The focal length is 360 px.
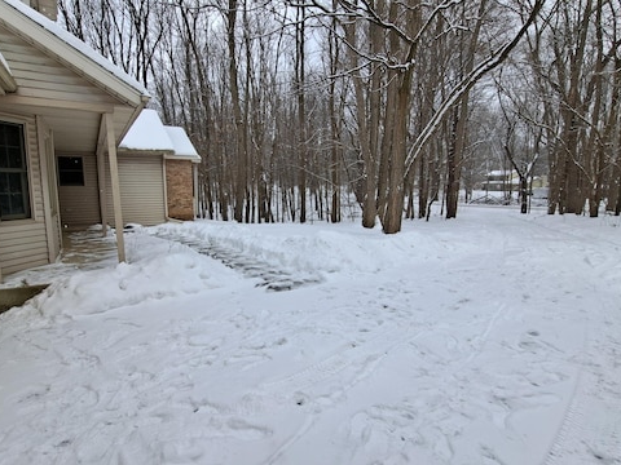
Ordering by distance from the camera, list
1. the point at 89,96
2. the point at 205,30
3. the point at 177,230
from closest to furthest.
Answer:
1. the point at 89,96
2. the point at 177,230
3. the point at 205,30

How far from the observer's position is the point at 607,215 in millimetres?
14986

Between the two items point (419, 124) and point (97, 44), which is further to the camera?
point (97, 44)

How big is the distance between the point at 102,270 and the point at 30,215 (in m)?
1.95

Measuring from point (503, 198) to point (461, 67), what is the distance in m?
28.3

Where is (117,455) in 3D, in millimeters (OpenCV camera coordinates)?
(-1143, 1315, 2082)

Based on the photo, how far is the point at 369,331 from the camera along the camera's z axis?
12.7 feet

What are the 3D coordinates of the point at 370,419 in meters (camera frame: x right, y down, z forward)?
(0.39, 1.24, 2.42)

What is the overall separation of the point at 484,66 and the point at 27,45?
972 centimetres

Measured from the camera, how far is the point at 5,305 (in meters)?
4.79

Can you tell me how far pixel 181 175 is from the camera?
13988 mm

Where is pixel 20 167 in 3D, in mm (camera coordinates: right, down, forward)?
(-4882, -1099, 5848)

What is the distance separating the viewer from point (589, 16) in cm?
1376

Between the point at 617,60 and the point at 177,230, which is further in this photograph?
the point at 617,60

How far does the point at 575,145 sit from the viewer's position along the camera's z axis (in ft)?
51.1

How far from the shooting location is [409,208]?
1902cm

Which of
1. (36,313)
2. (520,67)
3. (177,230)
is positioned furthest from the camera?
(520,67)

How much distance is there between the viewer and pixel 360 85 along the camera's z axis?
482 inches

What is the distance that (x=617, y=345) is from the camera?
11.7 feet

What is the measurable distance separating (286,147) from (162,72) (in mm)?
9438

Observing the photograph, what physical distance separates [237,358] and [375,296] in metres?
2.42

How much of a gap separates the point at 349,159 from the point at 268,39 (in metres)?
7.55

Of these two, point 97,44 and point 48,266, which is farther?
point 97,44
